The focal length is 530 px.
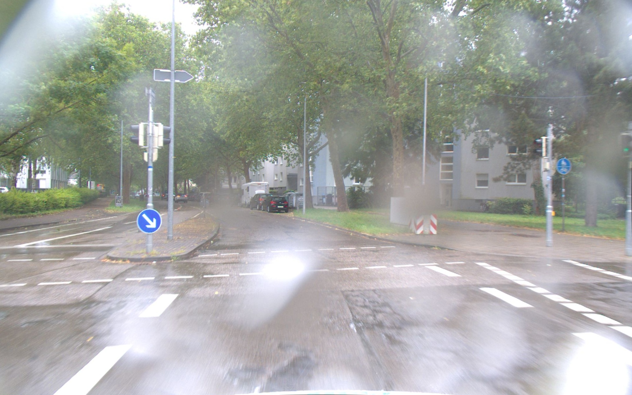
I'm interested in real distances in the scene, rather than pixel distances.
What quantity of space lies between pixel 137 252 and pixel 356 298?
7.59 metres

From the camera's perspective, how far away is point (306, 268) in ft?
37.3

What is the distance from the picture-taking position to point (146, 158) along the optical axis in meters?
55.0

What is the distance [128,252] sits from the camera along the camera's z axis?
13363 millimetres

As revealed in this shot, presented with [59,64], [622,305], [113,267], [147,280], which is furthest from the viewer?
[59,64]

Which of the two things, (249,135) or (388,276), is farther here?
(249,135)

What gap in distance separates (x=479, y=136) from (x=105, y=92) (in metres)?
34.5

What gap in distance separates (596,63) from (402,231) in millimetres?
9283

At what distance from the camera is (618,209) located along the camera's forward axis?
196ft

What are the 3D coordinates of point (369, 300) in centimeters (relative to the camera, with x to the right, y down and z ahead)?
(70, 148, 776)

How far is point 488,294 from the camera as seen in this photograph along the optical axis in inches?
323

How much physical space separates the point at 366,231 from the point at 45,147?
29.5 metres

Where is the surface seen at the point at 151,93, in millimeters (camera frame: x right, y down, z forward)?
(-18203, -10338, 57088)

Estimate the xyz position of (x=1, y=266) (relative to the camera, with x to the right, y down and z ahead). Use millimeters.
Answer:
(-6871, 1478, 11418)

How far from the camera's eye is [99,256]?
13.3 meters

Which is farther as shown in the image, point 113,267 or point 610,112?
point 610,112

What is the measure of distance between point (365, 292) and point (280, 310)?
1.80m

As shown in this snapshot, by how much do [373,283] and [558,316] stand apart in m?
3.24

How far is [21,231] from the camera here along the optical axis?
22771 millimetres

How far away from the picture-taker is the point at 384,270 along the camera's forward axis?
11.0m

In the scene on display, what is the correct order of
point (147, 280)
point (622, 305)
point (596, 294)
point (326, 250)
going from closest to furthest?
point (622, 305)
point (596, 294)
point (147, 280)
point (326, 250)

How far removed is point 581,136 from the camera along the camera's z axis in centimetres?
2159
